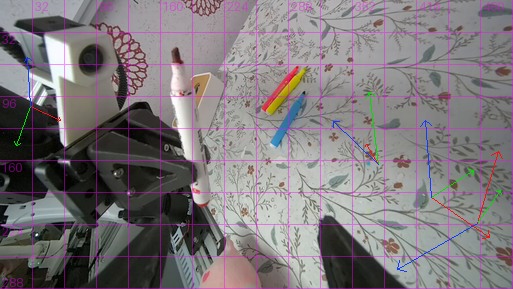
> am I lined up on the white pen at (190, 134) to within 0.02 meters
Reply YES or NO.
NO.
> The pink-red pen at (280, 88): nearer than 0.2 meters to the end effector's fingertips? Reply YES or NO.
NO.
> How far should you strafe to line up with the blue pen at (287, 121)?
0.09 meters to the right.
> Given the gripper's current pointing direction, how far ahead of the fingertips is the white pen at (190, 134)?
0.05 meters.
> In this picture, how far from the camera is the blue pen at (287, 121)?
0.38 meters.
